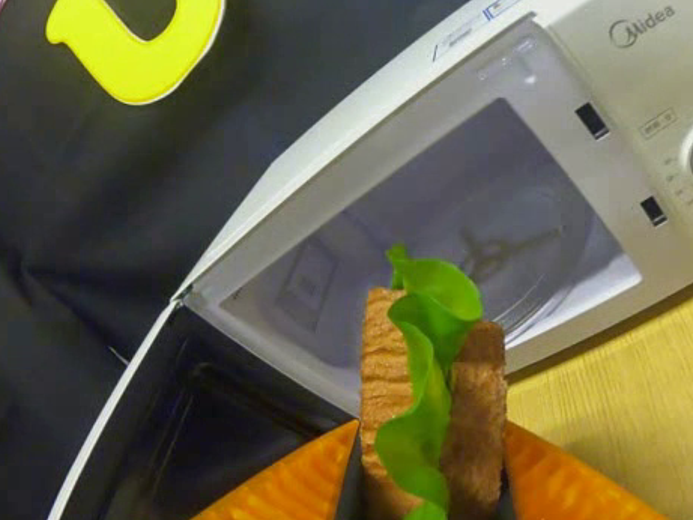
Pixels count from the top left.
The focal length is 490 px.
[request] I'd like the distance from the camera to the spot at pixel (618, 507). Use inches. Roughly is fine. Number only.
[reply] 3
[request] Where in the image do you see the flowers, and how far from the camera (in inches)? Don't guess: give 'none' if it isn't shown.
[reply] none
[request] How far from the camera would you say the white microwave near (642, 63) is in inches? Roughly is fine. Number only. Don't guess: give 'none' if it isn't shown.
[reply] 7
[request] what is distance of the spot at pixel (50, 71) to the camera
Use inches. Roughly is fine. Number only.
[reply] 26
